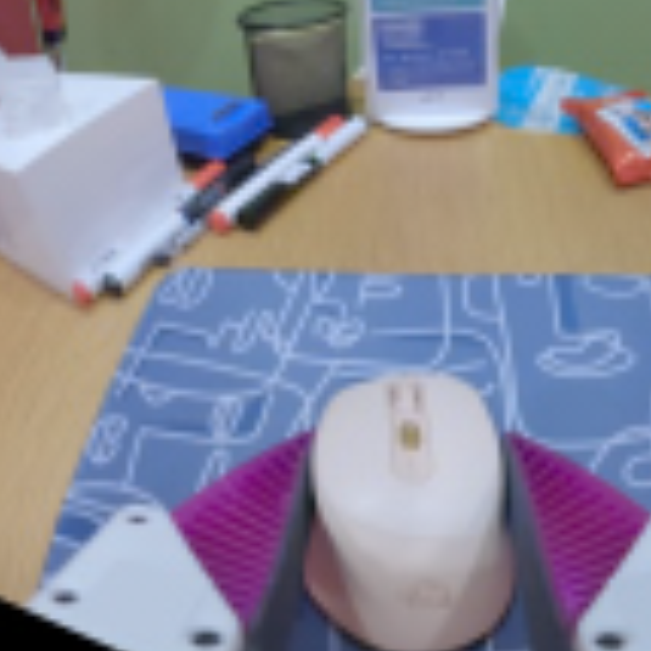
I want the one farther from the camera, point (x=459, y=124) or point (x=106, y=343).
point (x=459, y=124)
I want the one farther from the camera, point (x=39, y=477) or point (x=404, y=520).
point (x=39, y=477)
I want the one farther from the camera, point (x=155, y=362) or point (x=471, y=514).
point (x=155, y=362)
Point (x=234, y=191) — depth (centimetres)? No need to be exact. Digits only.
34
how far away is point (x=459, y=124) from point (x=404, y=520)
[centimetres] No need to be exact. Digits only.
34
